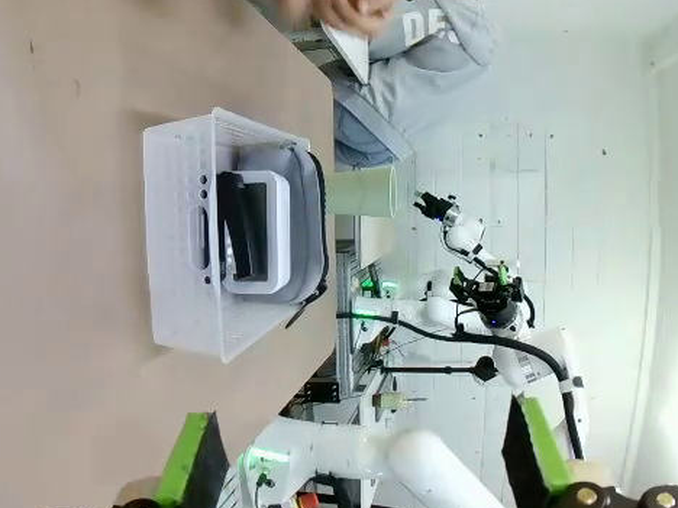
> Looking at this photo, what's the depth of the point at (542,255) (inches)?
134.2 inches
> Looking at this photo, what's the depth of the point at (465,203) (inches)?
139.3 inches
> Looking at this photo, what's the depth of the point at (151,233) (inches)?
17.2 inches
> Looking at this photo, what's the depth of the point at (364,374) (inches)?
99.3 inches
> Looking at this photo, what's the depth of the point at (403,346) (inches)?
129.2 inches
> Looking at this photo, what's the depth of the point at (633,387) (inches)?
127.5 inches
